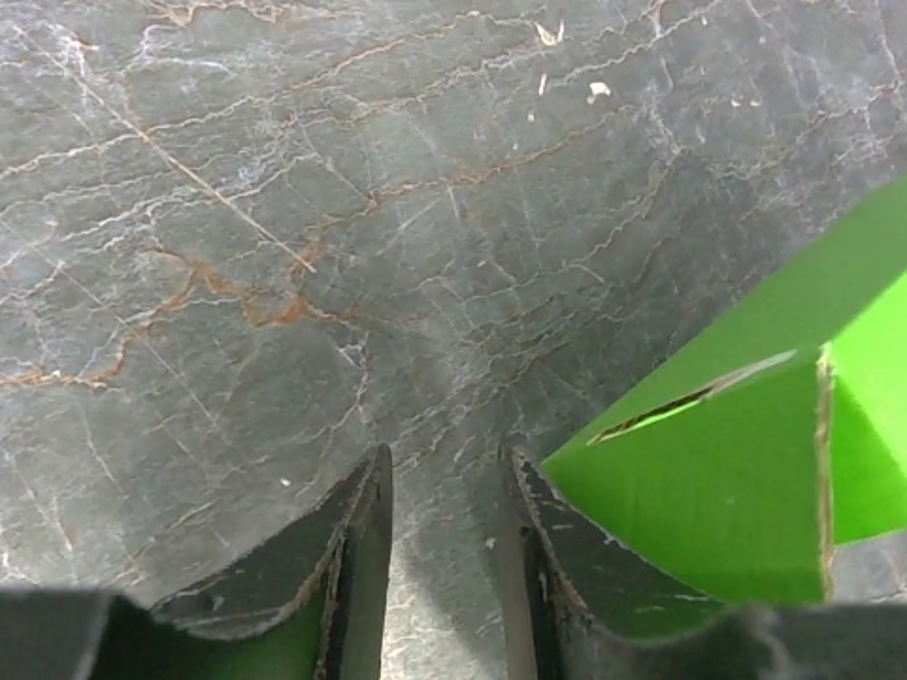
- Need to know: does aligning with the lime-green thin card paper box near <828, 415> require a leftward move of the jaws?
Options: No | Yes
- No
